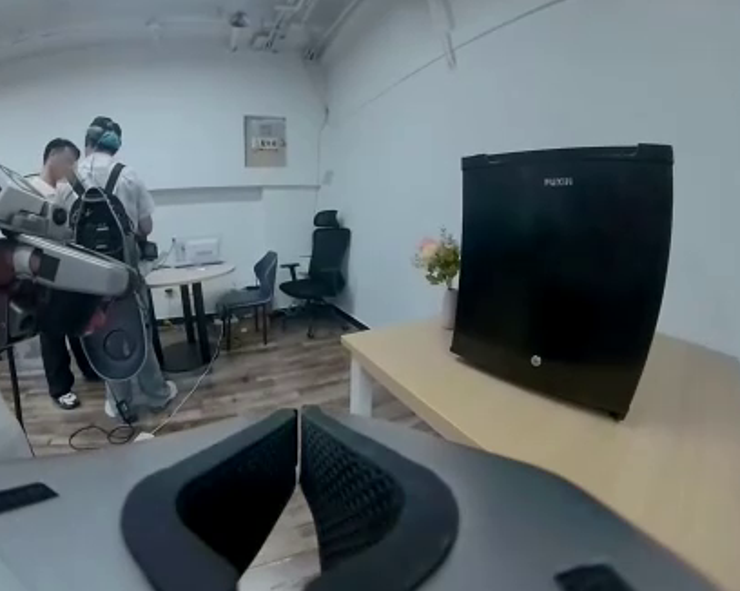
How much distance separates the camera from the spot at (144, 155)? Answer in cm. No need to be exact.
Roughly 188 centimeters from the viewpoint.
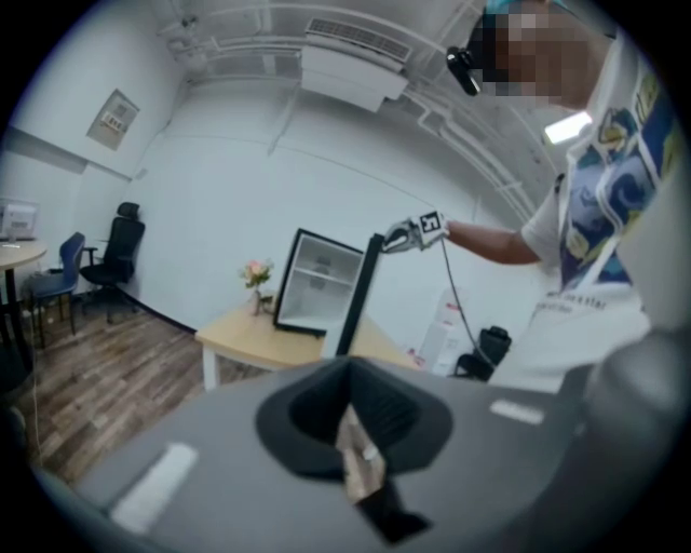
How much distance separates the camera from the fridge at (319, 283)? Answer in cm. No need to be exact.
Roughly 86 centimeters from the viewpoint.
